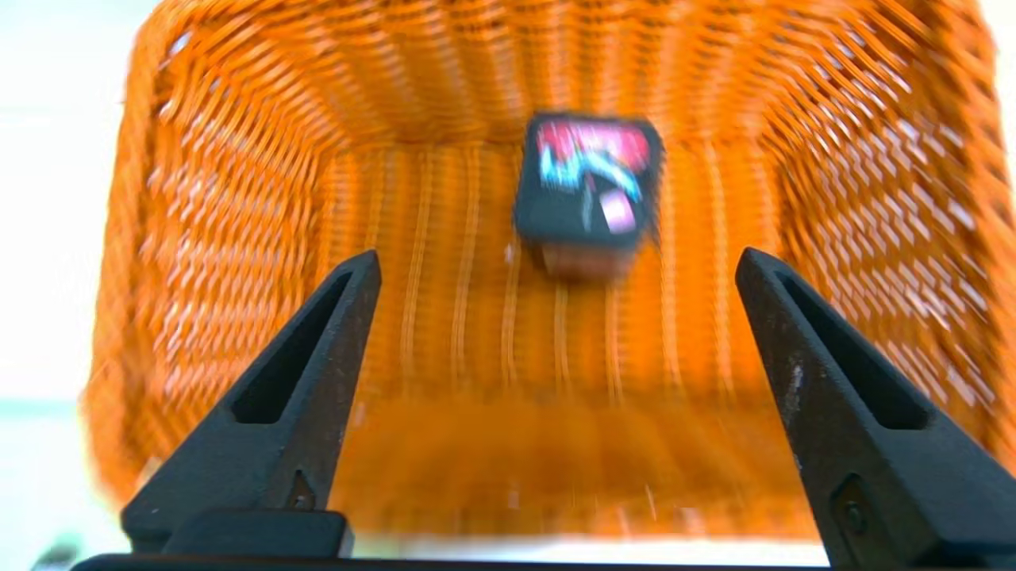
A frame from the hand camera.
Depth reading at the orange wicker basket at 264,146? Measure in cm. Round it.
Roughly 24 cm from the viewpoint.
